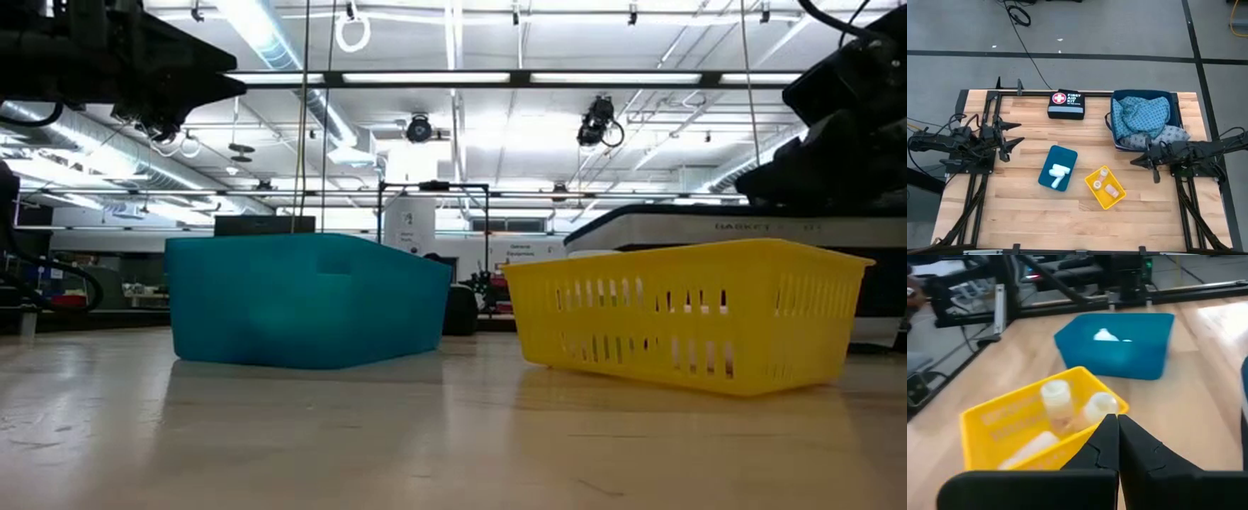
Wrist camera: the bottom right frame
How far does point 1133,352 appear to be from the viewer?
1.080 feet

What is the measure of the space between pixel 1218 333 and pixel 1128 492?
47.2 centimetres

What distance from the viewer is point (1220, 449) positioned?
0.228m

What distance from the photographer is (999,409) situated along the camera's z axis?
28.0 cm

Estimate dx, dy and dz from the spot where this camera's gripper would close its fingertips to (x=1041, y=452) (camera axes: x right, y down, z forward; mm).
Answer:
(-51, 42, 95)

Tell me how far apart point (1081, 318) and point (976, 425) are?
11.20 inches

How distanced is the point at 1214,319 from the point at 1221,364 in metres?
0.205

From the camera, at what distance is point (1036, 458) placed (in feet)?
0.657

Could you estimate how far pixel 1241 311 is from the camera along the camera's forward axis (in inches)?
20.17

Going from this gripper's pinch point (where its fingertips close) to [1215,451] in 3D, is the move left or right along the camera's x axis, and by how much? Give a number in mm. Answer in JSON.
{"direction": "right", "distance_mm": 124}

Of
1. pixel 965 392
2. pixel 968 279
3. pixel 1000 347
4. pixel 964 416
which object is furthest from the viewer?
pixel 968 279

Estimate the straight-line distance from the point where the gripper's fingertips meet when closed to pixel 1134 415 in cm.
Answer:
19.6

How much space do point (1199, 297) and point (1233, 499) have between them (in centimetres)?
72.7

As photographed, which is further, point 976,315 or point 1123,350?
point 976,315

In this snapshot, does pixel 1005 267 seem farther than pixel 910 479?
Yes

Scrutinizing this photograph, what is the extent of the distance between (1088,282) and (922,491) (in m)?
0.937

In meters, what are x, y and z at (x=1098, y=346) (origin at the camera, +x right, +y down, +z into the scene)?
(0.032, -0.055, 0.347)

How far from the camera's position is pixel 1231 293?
0.609 m

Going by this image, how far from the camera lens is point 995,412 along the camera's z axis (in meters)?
0.279

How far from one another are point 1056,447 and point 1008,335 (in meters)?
0.487

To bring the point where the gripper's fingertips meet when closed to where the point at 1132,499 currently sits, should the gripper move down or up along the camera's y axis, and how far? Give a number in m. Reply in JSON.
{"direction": "down", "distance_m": 0.022}

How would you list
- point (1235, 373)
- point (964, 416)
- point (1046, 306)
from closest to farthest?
point (964, 416), point (1235, 373), point (1046, 306)

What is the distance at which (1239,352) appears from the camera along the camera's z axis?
37.1cm

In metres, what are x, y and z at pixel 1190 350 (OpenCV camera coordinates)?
(0.209, -0.060, 0.407)

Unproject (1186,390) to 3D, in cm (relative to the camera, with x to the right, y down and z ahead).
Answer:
(15.6, 1.2, 31.5)

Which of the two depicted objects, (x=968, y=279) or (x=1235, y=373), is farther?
(x=968, y=279)

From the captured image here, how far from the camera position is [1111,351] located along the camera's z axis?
0.343 metres
